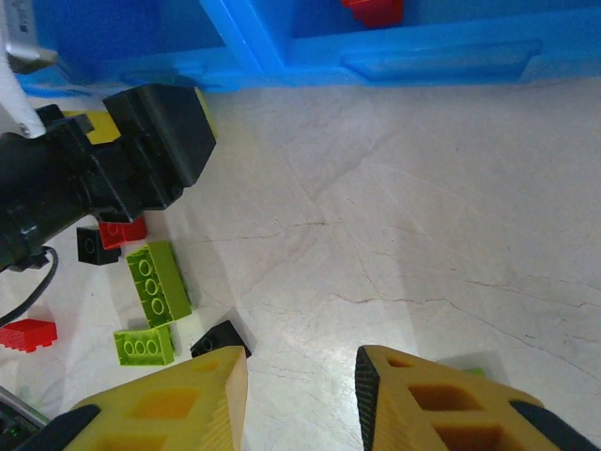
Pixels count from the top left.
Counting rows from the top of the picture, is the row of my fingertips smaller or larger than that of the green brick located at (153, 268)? Larger.
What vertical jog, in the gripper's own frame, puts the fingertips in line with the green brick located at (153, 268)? Down 85 millimeters.
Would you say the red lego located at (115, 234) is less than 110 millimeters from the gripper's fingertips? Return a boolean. False
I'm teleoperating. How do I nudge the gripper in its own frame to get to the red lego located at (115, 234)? Left 153 millimeters / down 68 millimeters / forward 203 millimeters.
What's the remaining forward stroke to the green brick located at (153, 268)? 178 millimeters.
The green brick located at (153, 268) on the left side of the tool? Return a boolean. True
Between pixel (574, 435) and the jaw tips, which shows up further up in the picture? The jaw tips.
